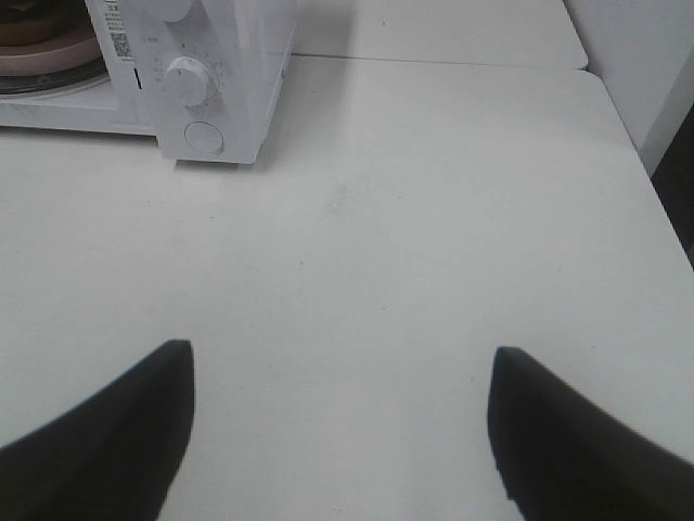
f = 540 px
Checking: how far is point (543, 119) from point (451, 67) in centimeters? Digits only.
14.1

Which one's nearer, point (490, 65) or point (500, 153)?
point (500, 153)

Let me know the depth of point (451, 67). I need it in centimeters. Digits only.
68.0

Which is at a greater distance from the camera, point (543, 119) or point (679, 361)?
point (543, 119)

